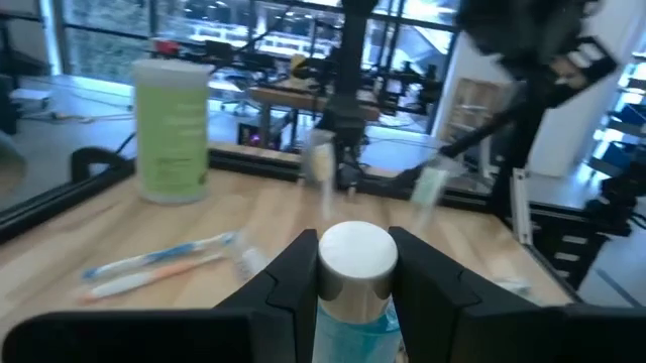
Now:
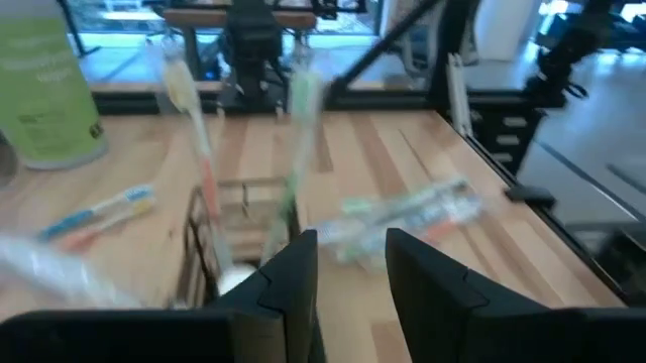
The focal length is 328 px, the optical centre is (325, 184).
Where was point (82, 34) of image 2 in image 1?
hidden
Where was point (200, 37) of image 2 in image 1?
[273, 112]
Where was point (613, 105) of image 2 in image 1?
out of view
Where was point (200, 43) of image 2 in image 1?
[272, 117]
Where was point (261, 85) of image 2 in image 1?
[339, 165]
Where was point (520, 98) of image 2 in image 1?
[581, 218]
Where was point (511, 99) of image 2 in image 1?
[571, 217]
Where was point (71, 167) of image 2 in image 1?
[175, 205]
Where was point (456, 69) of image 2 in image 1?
[520, 181]
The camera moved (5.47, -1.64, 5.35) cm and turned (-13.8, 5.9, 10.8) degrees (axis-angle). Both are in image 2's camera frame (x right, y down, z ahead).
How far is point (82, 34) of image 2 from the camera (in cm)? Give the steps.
Same point in image 1: hidden, so can't triangulate
Depth ≈ 370.1 cm
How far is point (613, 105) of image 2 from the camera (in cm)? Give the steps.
Same point in image 1: out of view, so can't triangulate
Depth ≈ 301.8 cm
